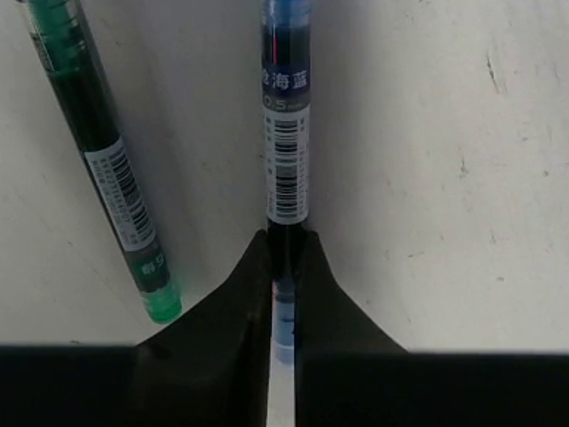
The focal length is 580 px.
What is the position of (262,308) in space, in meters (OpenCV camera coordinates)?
(-0.004, 0.015, 0.096)

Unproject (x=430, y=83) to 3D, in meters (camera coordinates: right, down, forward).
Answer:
(0.030, -0.027, 0.117)

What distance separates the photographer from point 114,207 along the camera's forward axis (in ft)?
0.445

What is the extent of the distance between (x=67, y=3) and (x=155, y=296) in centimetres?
7.9

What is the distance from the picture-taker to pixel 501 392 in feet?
0.106

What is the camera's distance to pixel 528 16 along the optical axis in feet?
0.346

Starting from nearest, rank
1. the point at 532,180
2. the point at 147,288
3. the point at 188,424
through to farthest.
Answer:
the point at 188,424 < the point at 532,180 < the point at 147,288

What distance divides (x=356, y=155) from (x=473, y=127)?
2.6 cm

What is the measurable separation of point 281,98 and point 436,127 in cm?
3.5

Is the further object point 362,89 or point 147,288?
point 147,288

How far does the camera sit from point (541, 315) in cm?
15.9

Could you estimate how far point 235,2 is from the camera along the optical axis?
10.9cm

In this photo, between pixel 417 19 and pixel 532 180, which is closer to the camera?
pixel 417 19

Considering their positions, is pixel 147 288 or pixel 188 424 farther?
pixel 147 288

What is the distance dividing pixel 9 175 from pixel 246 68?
67mm

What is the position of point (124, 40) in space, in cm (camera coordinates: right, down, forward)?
(-3.2, -3.5, 11.7)

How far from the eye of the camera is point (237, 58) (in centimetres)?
11.7

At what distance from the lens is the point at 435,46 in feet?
0.365

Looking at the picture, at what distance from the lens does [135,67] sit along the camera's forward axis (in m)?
0.121

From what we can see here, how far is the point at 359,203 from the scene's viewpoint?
0.455ft

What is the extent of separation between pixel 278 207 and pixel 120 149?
0.037m

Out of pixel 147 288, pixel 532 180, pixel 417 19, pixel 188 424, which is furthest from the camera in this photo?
pixel 147 288
